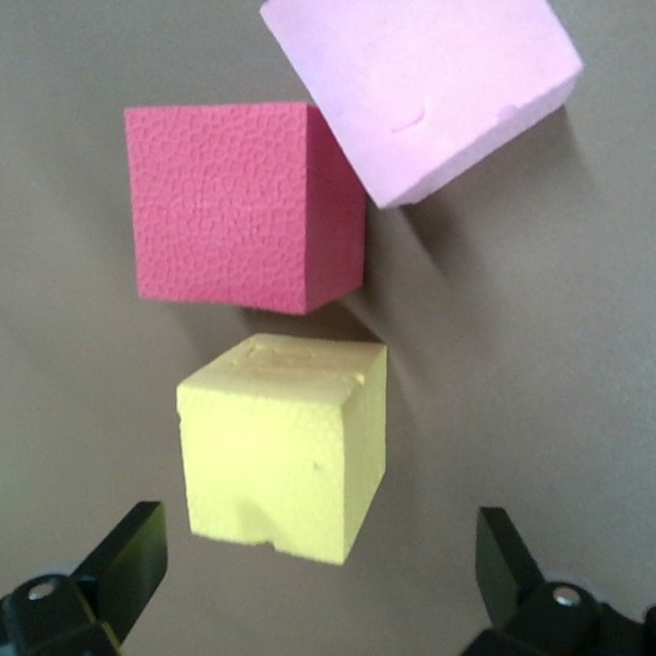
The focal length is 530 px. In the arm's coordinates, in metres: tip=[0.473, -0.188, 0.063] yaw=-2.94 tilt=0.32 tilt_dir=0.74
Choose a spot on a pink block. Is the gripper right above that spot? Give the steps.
Pink block: pixel (422, 85)
Going straight down, the gripper lands at: (331, 517)
Error right in the image ≈ 0.029 m
Error up in the image ≈ 0.128 m
Image right, in the arm's axes = (cos(yaw), sin(yaw)) = (cos(-2.94), sin(-2.94)) = (-0.980, -0.200)
Image up, in the arm's axes = (-sin(yaw), cos(yaw)) = (0.200, -0.980)
Move = error right * image right + error up * image up = 0.029 * (-0.980, -0.200) + 0.128 * (0.200, -0.980) = (-0.003, -0.131) m
Goal = tip + move = (0.473, -0.188) + (-0.003, -0.131) = (0.470, -0.319) m
Length of the move = sqrt((-0.003)^2 + (-0.131)^2) = 0.131 m
Lined up (within 0.02 m)? 0.131 >= 0.02, so no
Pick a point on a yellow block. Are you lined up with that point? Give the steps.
Yellow block: pixel (283, 417)
Going straight down, the gripper lands at: (331, 517)
Error right in the image ≈ -0.014 m
Error up in the image ≈ 0.035 m
Image right, in the arm's axes = (cos(yaw), sin(yaw)) = (cos(-2.94), sin(-2.94)) = (-0.980, -0.200)
Image up, in the arm's axes = (-sin(yaw), cos(yaw)) = (0.200, -0.980)
Move = error right * image right + error up * image up = -0.014 * (-0.980, -0.200) + 0.035 * (0.200, -0.980) = (0.021, -0.032) m
Goal = tip + move = (0.473, -0.188) + (0.021, -0.032) = (0.494, -0.220) m
Length of the move = sqrt(0.021^2 + (-0.032)^2) = 0.038 m
Lined up (within 0.02 m)? 0.038 >= 0.02, so no
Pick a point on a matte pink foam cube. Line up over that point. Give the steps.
Matte pink foam cube: pixel (249, 197)
Going straight down, the gripper lands at: (331, 517)
Error right in the image ≈ -0.022 m
Error up in the image ≈ 0.101 m
Image right, in the arm's axes = (cos(yaw), sin(yaw)) = (cos(-2.94), sin(-2.94)) = (-0.980, -0.200)
Image up, in the arm's axes = (-sin(yaw), cos(yaw)) = (0.200, -0.980)
Move = error right * image right + error up * image up = -0.022 * (-0.980, -0.200) + 0.101 * (0.200, -0.980) = (0.042, -0.095) m
Goal = tip + move = (0.473, -0.188) + (0.042, -0.095) = (0.515, -0.283) m
Length of the move = sqrt(0.042^2 + (-0.095)^2) = 0.104 m
Lined up already (within 0.02 m)? 0.104 >= 0.02, so no
